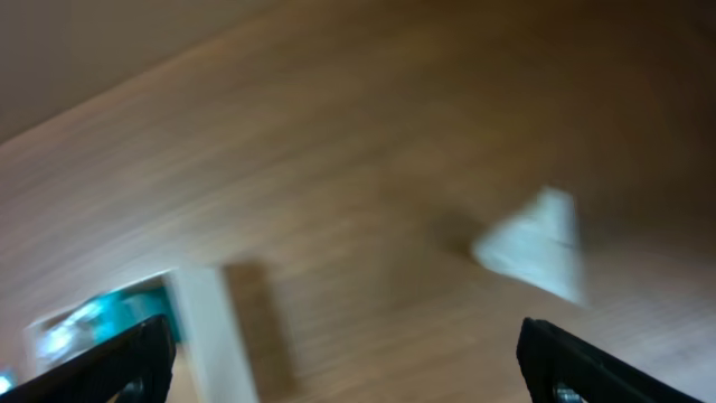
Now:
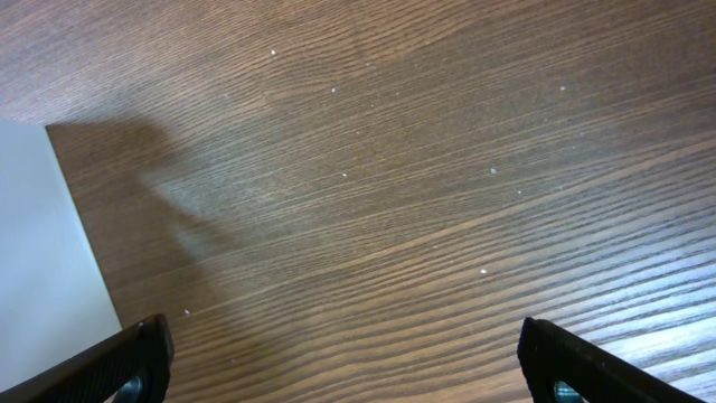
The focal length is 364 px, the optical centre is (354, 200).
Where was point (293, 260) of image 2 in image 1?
[362, 339]
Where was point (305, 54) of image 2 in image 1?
[365, 223]
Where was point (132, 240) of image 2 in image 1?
[264, 331]
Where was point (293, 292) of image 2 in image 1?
[363, 359]
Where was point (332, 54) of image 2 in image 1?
[380, 223]
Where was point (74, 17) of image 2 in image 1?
[235, 204]
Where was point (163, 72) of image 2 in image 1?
[286, 233]
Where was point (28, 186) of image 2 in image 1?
[214, 301]
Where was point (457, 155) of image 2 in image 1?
[450, 276]
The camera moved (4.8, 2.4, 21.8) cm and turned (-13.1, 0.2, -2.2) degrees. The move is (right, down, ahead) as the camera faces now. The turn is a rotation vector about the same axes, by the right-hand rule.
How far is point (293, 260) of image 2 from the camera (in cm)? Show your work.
In image 1: (362, 339)
Lens distortion: small
With the camera's turn undone = (362, 339) rotated by (13.1, -0.2, 2.2) degrees = (357, 250)
Disparity in x = 357 - 293 = 64 px
Pixels from centre = 357 - 354 = 3 px
Depth = (focal length * move right - pixels from centre * move ahead) / disparity = (364 * 4.8 - 3 * 21.8) / 64 = (1747.2 - 65.4) / 64 = 1681.8 / 64 = 26.3 cm
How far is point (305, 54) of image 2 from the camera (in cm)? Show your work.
In image 1: (365, 223)
Lens distortion: small
With the camera's turn undone = (365, 223) rotated by (13.1, -0.2, 2.2) degrees = (365, 140)
Disparity in y = 140 - 54 = 86 px
Pixels from centre = 140 - 200 = -60 px
Depth = (focal length * move down - pixels from centre * move ahead) / disparity = (364 * 2.4 - (-60) * 21.8) / 86 = (873.6 - (-1308)) / 86 = 2181.6 / 86 = 25.4 cm
